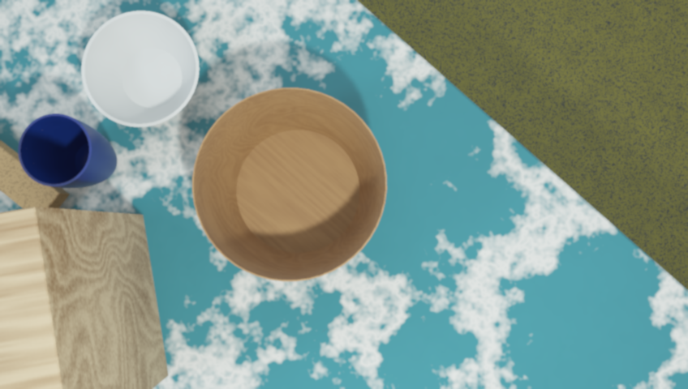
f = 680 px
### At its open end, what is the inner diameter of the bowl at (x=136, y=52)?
8.9 cm.

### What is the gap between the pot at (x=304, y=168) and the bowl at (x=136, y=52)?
4.9 cm.

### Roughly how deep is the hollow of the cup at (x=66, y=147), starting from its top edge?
7.9 cm.

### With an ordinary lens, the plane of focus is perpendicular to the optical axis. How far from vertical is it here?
87 degrees.

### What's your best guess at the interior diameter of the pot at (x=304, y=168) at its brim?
13.5 cm.

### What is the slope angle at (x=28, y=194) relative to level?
0 degrees.

